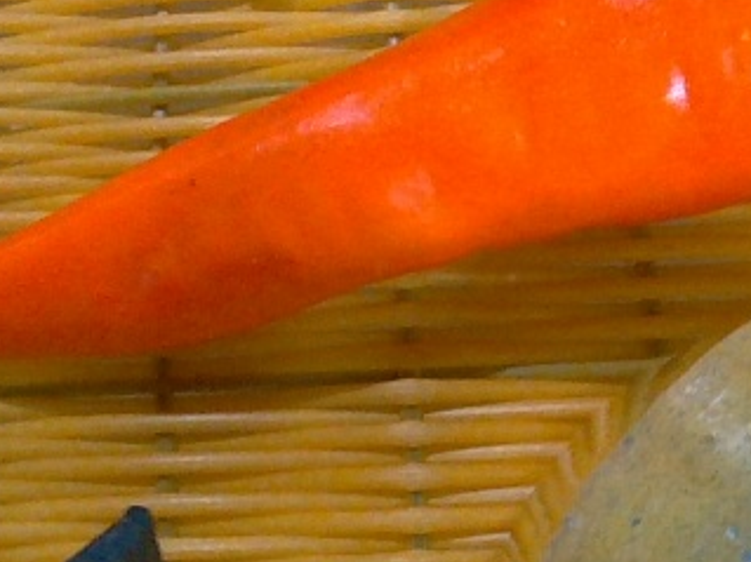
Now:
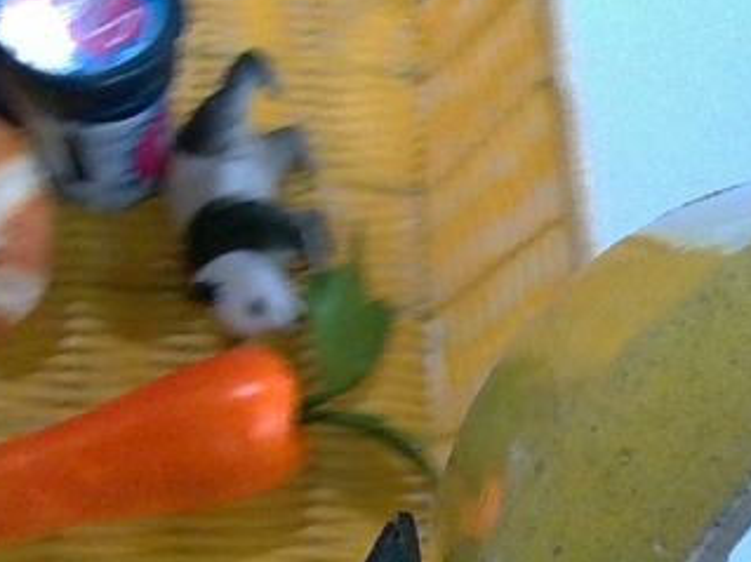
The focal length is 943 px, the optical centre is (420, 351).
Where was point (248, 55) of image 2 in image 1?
out of view
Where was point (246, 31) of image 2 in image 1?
out of view
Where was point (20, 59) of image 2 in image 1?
out of view
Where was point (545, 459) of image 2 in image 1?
moved
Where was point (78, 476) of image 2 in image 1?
[469, 135]
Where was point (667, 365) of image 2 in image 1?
moved
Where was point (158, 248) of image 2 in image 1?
out of view
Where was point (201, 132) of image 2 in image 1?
out of view
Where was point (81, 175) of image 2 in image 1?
out of view
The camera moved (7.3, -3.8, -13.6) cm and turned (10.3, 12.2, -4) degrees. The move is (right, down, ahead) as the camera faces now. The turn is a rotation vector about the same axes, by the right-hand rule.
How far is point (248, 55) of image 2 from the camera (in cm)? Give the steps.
In image 1: out of view, so can't triangulate
Estimated depth ~ 28.0 cm
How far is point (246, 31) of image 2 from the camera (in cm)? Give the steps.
In image 1: out of view, so can't triangulate
Estimated depth ~ 33.0 cm
